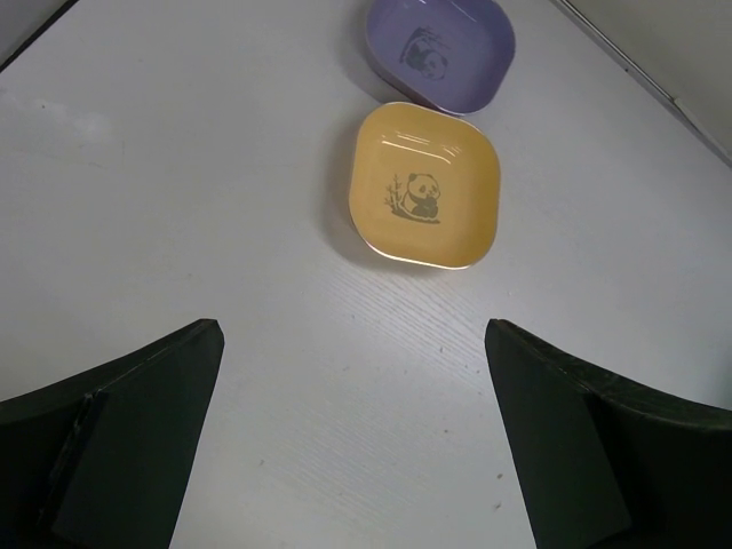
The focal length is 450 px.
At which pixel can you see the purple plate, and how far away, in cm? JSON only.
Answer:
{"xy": [442, 52], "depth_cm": 45.1}

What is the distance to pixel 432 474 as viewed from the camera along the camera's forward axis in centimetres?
39.2

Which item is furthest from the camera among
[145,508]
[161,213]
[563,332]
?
[563,332]

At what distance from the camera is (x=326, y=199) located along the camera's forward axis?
394mm

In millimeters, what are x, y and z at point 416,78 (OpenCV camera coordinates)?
(47, -199, 438)

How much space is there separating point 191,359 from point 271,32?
1.213 ft

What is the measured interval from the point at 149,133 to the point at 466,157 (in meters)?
0.278

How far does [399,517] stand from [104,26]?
471mm

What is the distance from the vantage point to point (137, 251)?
0.341 meters

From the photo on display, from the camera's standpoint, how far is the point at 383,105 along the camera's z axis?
0.383m

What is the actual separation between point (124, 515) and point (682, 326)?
584mm

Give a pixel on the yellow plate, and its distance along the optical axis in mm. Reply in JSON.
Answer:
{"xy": [426, 185], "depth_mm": 424}

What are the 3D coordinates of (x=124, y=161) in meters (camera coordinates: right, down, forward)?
(-0.192, -0.093, 0.347)

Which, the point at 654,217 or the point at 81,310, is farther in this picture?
the point at 654,217

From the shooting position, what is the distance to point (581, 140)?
49.7cm

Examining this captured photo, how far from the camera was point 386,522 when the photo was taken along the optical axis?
37.3 cm

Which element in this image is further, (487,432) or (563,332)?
(563,332)

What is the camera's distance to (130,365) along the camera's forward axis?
0.101 m

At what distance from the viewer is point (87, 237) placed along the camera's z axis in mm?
332
